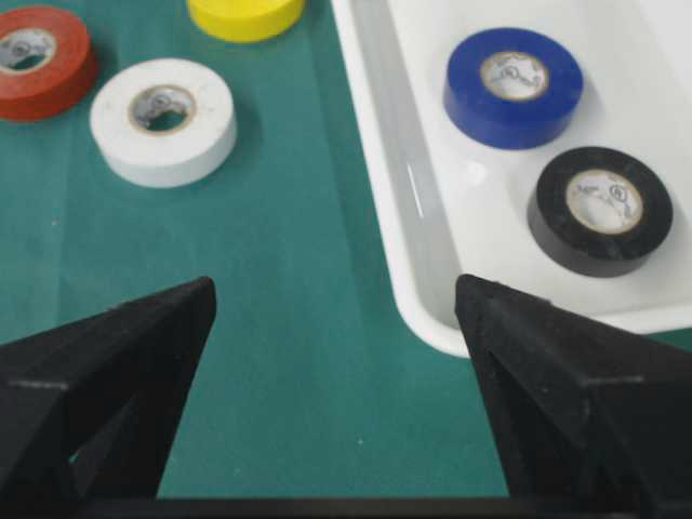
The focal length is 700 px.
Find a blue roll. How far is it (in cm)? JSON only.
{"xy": [515, 83], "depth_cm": 39.4}
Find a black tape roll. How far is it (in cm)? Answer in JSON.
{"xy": [599, 205], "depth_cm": 36.1}
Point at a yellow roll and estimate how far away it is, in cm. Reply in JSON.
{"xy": [234, 21], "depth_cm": 40.8}
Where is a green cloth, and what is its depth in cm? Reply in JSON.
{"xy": [320, 399], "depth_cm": 31.3}
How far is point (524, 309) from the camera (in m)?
0.121
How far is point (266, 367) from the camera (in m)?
0.321
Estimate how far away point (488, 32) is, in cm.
39.6
